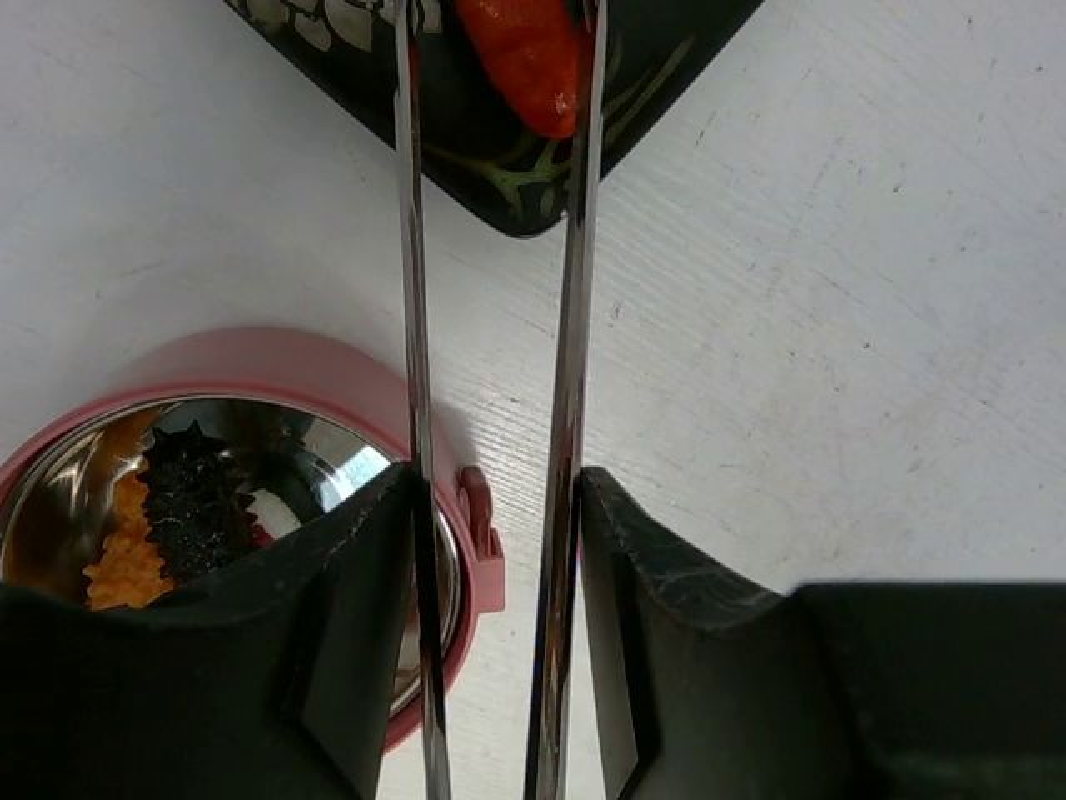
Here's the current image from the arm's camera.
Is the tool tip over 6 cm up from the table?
Yes
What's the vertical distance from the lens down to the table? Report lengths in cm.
23.6 cm
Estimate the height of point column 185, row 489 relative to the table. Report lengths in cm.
5.1 cm
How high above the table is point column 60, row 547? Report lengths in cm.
4.1 cm
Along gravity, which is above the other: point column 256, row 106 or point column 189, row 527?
Point column 189, row 527
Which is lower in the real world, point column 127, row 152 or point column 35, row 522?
Point column 127, row 152
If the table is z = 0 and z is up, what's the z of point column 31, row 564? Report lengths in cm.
4.9 cm
